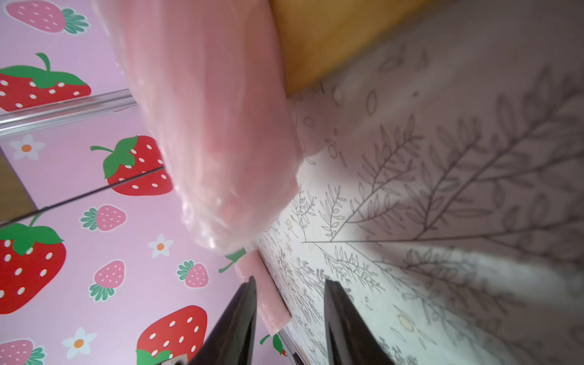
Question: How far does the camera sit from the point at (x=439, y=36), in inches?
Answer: 1.9 in

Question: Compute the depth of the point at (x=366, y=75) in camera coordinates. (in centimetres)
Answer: 6.7 cm

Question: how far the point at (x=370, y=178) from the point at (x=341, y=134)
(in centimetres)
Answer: 2.1 cm

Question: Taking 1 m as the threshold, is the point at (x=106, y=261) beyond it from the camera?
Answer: nope

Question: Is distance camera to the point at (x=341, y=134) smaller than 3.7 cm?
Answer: nope

